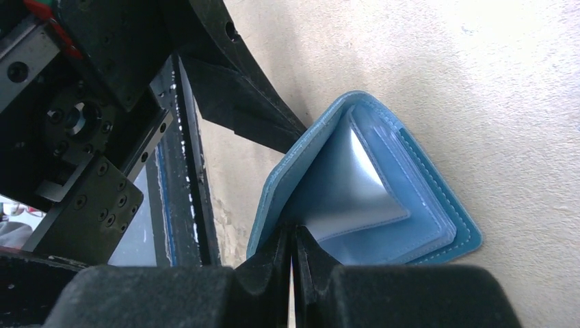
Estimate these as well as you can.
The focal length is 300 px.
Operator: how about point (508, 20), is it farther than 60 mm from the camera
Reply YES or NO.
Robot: YES
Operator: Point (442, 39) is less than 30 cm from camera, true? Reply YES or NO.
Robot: YES
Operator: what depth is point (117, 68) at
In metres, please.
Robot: 0.111 m
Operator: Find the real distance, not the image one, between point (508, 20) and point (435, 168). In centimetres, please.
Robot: 6.2 cm
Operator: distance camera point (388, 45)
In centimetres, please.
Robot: 14.9 cm
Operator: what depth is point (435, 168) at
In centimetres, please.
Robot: 12.6 cm
